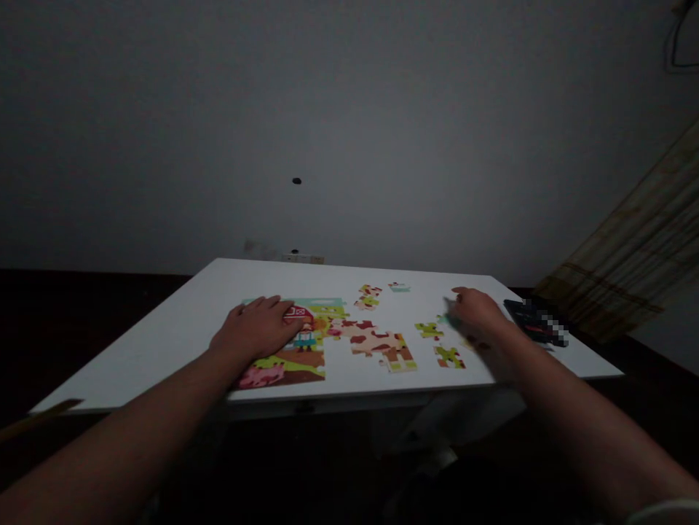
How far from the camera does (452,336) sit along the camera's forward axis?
44.7 centimetres

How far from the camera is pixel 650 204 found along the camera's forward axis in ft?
3.91

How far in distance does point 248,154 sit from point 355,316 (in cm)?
119.4

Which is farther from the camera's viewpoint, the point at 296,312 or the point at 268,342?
the point at 296,312

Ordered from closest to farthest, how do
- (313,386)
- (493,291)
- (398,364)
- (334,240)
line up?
(313,386) → (398,364) → (493,291) → (334,240)

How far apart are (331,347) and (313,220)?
3.743 feet

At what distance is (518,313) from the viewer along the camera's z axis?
494mm

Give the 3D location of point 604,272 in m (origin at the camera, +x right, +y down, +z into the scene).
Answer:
(1.858, 0.098, 1.426)

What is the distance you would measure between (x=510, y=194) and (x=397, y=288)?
1.47 meters

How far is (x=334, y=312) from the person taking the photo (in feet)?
1.61

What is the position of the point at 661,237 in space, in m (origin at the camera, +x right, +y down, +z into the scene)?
(1.962, -0.208, 1.183)

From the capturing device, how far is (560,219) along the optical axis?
147.3 cm

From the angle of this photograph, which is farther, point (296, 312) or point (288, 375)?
point (296, 312)

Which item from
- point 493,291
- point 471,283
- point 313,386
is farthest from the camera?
point 471,283

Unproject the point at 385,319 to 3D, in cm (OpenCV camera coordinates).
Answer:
(7.9, 16.1, 48.0)

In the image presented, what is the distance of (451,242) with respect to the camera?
1.72 meters

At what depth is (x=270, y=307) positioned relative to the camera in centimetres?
44.0

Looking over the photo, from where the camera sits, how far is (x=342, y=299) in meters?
0.54

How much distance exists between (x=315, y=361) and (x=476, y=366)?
0.927ft

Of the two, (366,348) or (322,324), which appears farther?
(322,324)

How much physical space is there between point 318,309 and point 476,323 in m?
0.32

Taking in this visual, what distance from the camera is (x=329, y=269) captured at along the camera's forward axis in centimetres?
67.9

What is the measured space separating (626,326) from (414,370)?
6.909 feet
